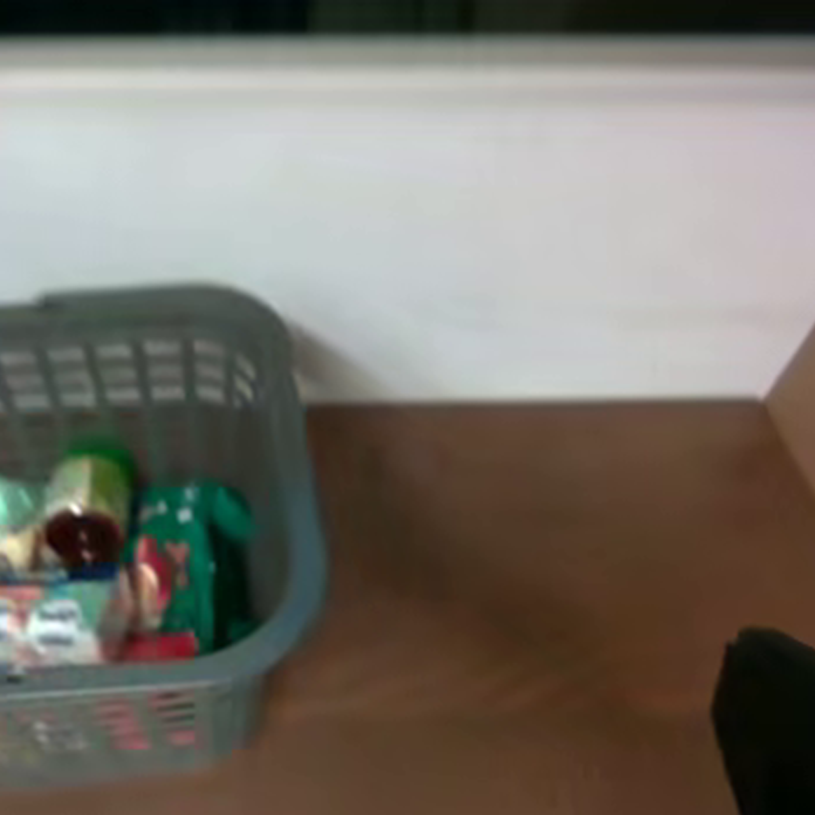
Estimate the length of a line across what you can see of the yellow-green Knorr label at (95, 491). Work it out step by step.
Real size ~ 6.1 cm
Edges: (52, 480), (127, 499)
Size in pixels = sqrt((127 - 52)**2 + (499 - 480)**2) = 77 px
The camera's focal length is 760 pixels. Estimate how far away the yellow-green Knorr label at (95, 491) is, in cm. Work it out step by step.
Distance from the camera = focal length * real size / size in pixels = 760 * 6.1 / 77 = 60.2 cm
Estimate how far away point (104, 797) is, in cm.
58.9
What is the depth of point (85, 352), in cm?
57.1
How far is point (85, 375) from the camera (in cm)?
58.8
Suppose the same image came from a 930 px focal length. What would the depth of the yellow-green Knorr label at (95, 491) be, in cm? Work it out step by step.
Distance from the camera = focal length * real size / size in pixels = 930 * 6.1 / 77 = 73.7 cm
